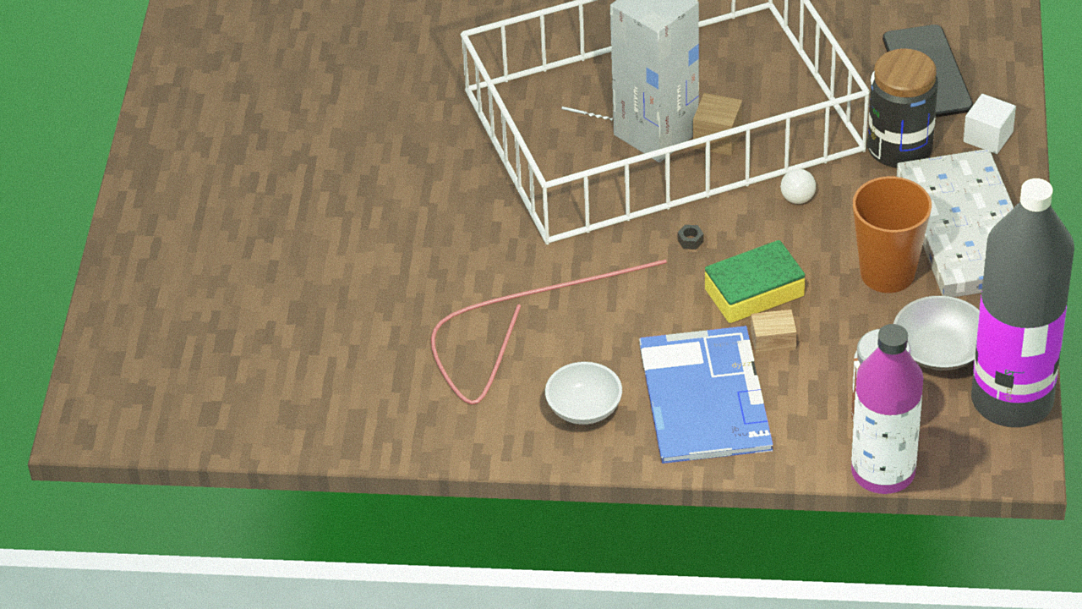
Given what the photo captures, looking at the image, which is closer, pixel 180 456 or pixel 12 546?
pixel 180 456

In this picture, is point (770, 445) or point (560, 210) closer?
point (770, 445)

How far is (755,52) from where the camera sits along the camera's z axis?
3.519m

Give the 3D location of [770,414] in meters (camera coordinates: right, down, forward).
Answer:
(0.245, 0.118, 3.125)

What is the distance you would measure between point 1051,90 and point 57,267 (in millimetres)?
1503

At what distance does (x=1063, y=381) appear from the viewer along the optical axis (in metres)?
4.006

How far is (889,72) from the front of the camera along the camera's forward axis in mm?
3299

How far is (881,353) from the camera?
9.602ft

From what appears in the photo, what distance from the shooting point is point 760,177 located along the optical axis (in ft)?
11.032

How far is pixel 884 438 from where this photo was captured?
298.0 centimetres

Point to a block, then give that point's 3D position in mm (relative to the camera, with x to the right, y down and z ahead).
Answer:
(773, 331), at (252, 30, 3168)

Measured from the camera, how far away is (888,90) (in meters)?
3.292

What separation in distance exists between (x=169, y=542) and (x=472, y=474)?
90.4 centimetres

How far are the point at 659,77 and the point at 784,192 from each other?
0.635 ft

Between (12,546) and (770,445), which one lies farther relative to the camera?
(12,546)

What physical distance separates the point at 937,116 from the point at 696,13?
1.103ft

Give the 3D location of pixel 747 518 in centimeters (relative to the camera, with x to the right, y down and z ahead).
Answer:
(27.3, 28.3, 386.2)

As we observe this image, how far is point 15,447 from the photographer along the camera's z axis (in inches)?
157.36
